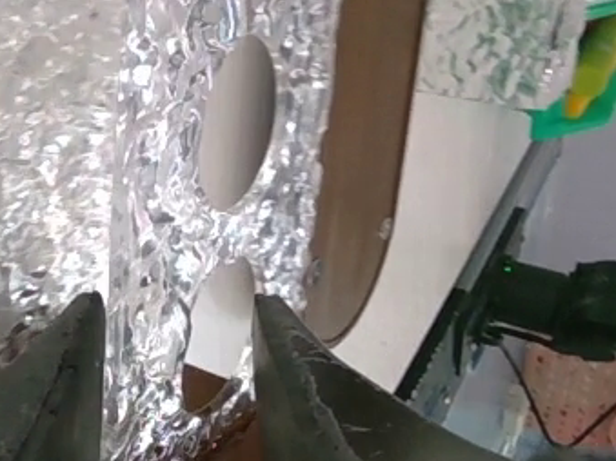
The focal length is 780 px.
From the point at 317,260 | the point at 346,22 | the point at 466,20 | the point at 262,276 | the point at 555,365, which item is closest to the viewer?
the point at 262,276

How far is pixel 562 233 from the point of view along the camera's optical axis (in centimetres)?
112.5

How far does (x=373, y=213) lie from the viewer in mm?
361

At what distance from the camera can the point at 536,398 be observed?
1197mm

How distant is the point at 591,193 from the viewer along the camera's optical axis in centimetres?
107.1

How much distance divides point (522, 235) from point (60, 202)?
2.509ft

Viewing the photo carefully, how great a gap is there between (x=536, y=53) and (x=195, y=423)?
236 millimetres

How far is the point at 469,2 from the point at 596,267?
18.51 inches

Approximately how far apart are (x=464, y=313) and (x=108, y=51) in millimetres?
618

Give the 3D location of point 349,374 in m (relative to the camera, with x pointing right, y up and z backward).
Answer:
(0.005, -0.018, -0.102)

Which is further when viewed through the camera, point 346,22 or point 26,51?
point 346,22

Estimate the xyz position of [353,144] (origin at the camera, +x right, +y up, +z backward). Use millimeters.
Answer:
(17, 35, -319)

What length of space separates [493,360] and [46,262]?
2.737 feet

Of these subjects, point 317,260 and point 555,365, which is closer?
point 317,260

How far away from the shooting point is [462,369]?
78.7 cm

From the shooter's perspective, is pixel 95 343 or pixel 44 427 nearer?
pixel 44 427

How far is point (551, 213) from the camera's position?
110.6 cm

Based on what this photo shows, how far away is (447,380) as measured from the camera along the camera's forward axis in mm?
743

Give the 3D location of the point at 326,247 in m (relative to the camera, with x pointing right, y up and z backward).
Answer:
(0.006, -0.007, -0.319)

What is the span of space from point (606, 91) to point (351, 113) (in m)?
0.478

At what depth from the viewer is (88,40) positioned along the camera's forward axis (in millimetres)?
154

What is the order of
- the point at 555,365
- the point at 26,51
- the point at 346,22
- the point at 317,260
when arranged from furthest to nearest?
the point at 555,365 > the point at 317,260 > the point at 346,22 > the point at 26,51

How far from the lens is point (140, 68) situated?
167mm
